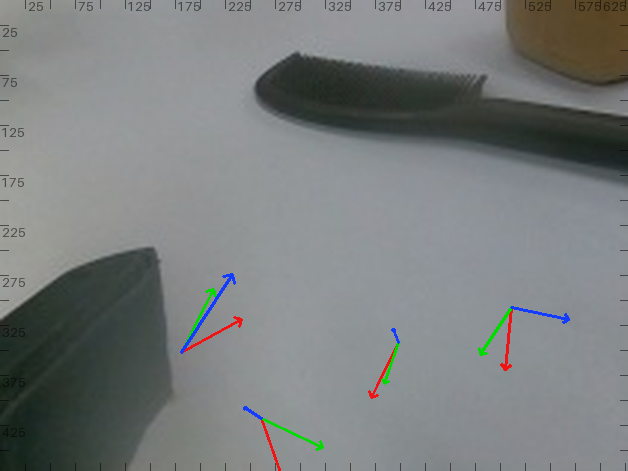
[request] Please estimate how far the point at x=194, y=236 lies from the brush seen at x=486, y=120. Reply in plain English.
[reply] Approximately 121 mm.
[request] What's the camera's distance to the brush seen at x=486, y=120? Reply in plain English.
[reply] Somewhere near 252 mm.
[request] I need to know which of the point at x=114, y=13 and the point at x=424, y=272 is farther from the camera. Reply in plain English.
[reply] That's the point at x=114, y=13.
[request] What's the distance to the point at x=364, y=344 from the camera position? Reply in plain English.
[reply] The point at x=364, y=344 sits about 196 mm away.
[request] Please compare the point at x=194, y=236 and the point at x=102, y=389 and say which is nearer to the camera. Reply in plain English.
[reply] The closer one is the point at x=102, y=389.
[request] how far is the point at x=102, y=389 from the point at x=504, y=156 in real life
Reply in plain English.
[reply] Around 205 mm.
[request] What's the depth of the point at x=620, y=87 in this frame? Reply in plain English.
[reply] Around 272 mm.
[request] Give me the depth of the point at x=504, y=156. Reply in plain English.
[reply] 251 mm.
